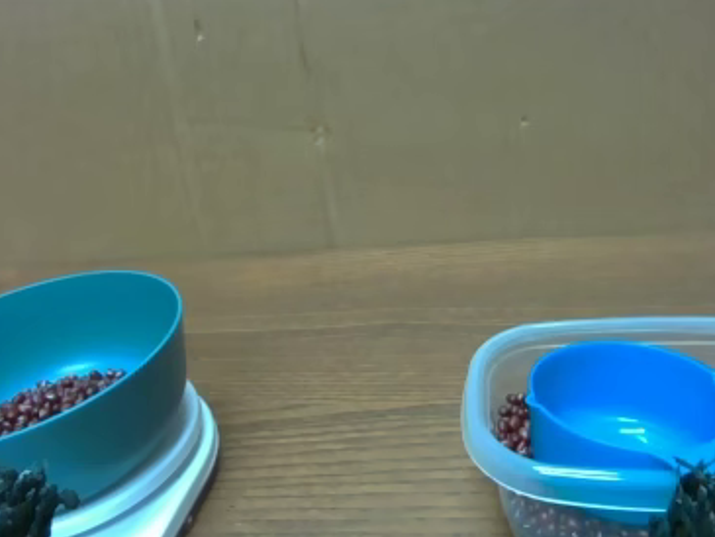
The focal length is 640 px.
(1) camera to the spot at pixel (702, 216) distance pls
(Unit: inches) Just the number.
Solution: 22.5
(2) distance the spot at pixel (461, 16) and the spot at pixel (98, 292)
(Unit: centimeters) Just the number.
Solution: 36.7
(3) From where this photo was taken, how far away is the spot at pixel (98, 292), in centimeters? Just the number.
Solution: 40.5
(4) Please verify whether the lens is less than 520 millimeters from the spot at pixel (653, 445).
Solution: Yes.
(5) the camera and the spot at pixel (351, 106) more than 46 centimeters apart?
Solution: Yes.
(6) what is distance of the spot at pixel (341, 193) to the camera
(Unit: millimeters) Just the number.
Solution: 629
